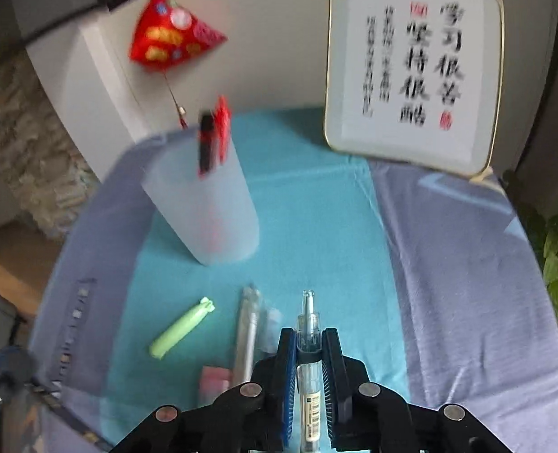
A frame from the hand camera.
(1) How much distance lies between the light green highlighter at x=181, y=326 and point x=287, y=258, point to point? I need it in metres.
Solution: roughly 0.105 m
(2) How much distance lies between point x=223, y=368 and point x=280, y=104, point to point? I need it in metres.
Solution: roughly 0.593 m
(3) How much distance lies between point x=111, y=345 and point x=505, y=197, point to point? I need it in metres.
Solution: roughly 0.431 m
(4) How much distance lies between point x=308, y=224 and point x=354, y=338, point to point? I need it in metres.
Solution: roughly 0.113 m
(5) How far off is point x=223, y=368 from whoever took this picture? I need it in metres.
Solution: Somewhere near 0.174 m.
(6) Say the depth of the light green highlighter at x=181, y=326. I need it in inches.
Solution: 8.0 in.
